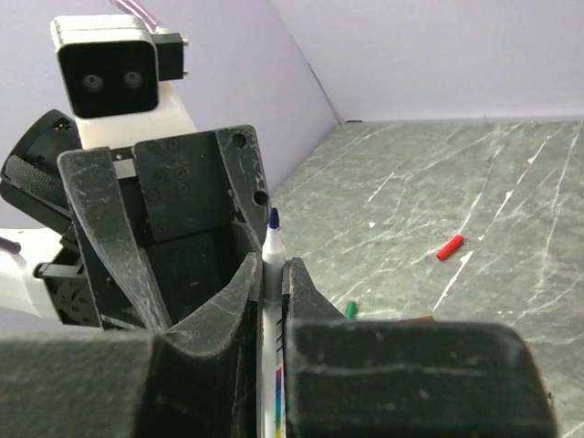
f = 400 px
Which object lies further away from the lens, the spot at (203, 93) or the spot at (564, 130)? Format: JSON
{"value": "spot at (203, 93)"}
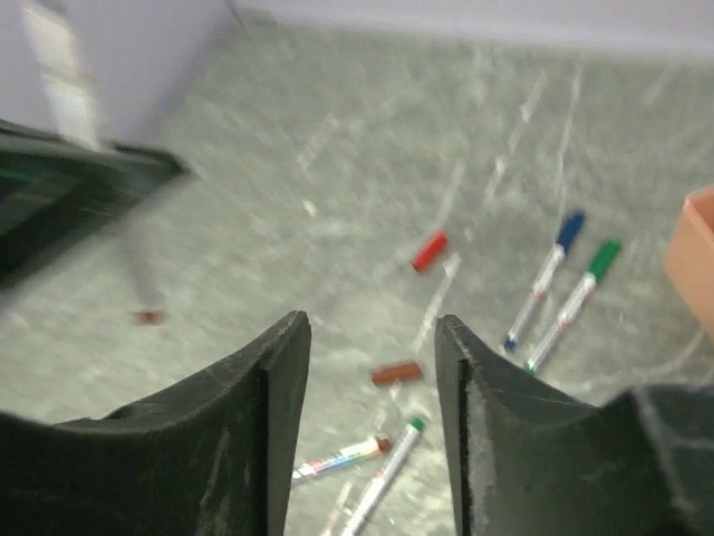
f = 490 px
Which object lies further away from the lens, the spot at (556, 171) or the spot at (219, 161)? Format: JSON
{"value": "spot at (219, 161)"}
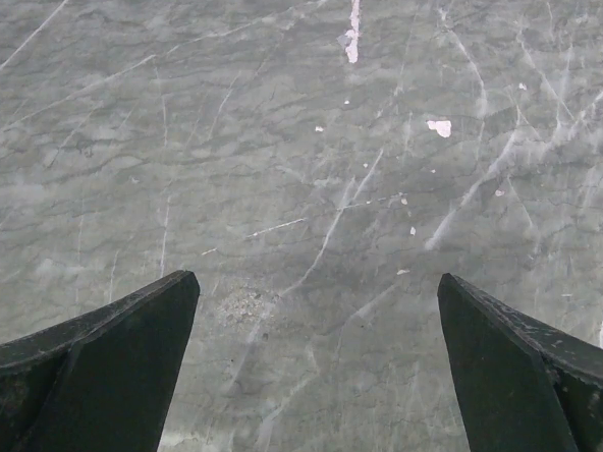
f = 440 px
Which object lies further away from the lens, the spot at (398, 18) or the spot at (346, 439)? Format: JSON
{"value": "spot at (398, 18)"}
